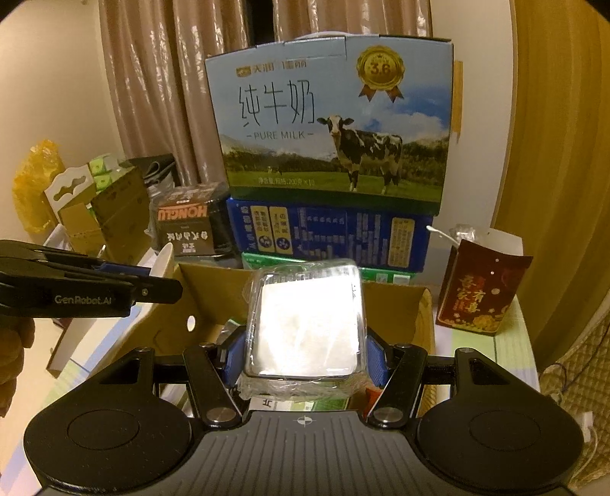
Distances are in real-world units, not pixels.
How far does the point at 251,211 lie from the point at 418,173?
22.2 centimetres

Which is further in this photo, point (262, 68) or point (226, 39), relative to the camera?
point (226, 39)

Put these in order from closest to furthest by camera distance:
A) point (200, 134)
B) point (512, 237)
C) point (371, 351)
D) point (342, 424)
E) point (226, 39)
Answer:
point (342, 424)
point (371, 351)
point (512, 237)
point (226, 39)
point (200, 134)

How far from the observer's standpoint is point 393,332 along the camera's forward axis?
0.353m

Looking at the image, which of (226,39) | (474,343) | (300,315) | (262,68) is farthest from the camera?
(226,39)

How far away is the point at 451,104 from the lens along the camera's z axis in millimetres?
218

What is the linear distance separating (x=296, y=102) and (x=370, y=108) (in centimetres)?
7.7

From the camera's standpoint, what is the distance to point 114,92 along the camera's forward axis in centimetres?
122.2

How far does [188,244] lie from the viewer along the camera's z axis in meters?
0.452

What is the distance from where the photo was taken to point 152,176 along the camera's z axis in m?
1.248

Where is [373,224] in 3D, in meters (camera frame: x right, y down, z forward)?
(0.085, -0.048, 0.341)

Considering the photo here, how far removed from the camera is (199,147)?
1.367 meters

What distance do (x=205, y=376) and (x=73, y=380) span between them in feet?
1.666

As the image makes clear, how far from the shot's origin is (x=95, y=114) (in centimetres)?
125.8

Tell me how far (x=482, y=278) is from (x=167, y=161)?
1.513m

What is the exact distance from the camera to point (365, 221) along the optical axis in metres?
0.340

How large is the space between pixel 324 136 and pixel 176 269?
0.258 m

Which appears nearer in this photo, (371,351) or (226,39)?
(371,351)

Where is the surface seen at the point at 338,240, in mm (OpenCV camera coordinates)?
(45, -30, 371)

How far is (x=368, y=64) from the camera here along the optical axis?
0.219m

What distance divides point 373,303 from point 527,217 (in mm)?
413

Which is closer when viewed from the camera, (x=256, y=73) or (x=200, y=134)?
(x=256, y=73)

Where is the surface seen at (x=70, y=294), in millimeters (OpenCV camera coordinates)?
(-106, 14, 97)
